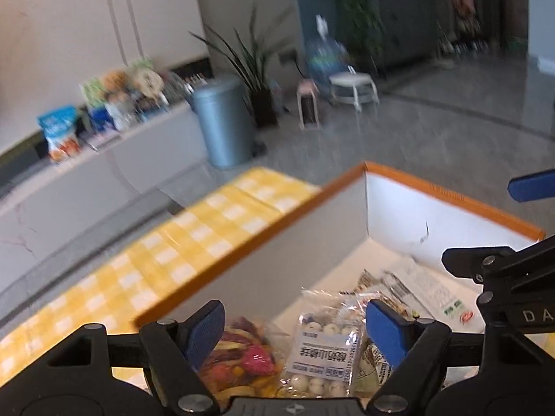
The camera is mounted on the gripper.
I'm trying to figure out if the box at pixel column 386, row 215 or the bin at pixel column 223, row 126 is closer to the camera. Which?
the box
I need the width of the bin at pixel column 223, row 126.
approximately 9.4 in
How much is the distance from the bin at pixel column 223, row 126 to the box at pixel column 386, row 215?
approximately 47.4 in
